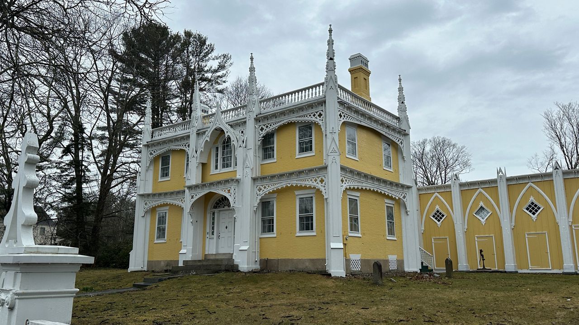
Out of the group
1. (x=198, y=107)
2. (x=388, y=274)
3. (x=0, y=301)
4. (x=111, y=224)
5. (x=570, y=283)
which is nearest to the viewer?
(x=0, y=301)

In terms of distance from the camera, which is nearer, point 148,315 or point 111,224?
point 148,315

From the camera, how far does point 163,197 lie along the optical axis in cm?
2577

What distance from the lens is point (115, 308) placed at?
39.6ft

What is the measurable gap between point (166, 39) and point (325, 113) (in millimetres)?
14566

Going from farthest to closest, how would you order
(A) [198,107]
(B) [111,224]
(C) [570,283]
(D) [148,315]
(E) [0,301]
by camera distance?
(B) [111,224]
(A) [198,107]
(C) [570,283]
(D) [148,315]
(E) [0,301]

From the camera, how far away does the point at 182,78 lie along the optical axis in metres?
35.9

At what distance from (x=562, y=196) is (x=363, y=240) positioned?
451 inches

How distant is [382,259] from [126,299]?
12304mm

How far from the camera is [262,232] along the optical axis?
2131 centimetres

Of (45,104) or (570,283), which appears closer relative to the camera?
(45,104)

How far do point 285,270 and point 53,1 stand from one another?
16.3 metres

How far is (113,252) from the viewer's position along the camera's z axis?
30969 mm

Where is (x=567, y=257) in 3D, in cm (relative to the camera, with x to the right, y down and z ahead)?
(1435, 494, 2297)

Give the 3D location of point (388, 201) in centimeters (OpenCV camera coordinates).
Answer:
(518, 203, 2334)

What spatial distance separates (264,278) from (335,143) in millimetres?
6358

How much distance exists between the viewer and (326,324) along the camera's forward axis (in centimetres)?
908

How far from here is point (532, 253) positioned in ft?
79.7

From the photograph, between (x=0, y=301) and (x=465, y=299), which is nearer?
(x=0, y=301)

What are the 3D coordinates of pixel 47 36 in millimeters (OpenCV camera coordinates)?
(-3087, -1611, 5672)

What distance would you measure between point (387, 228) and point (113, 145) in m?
17.8

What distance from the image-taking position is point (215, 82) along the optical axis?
127 feet

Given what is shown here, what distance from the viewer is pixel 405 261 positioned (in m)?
23.3
